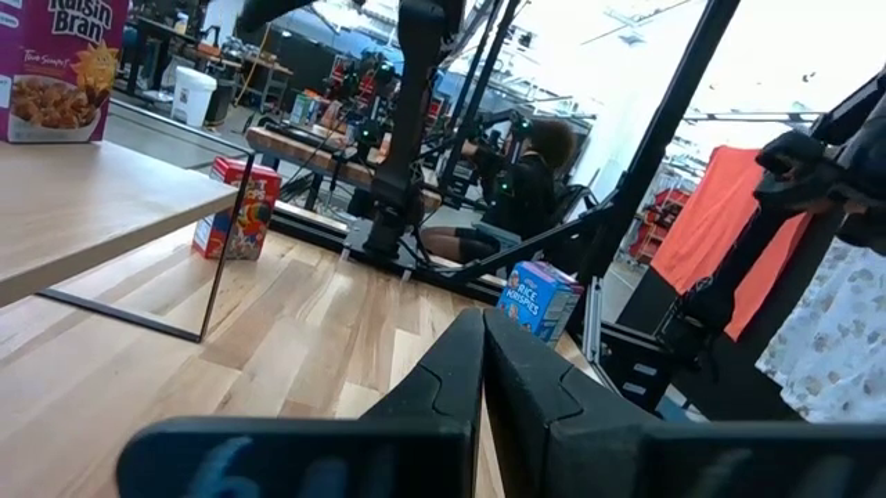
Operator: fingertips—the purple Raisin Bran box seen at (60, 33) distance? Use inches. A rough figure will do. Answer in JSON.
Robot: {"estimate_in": 13}
